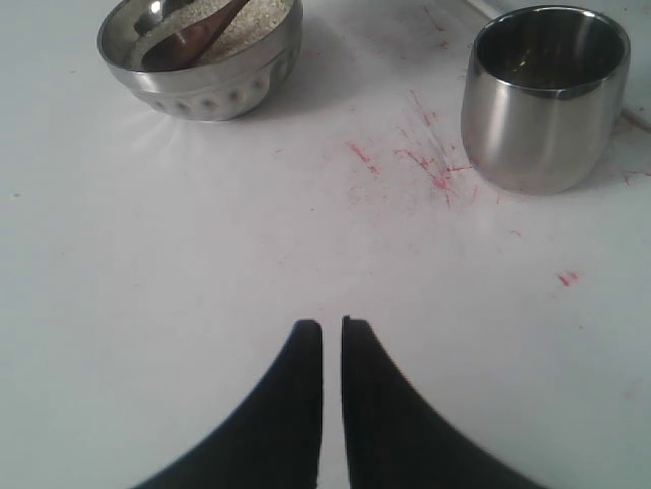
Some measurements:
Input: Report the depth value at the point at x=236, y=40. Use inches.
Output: 21.6 inches
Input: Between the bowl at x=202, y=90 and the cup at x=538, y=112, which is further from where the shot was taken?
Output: the bowl
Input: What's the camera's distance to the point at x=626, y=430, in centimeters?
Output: 25.9 centimeters
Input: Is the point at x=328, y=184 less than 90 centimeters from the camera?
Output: yep
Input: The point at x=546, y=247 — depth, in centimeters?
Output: 34.8 centimeters
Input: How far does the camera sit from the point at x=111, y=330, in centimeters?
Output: 35.6 centimeters
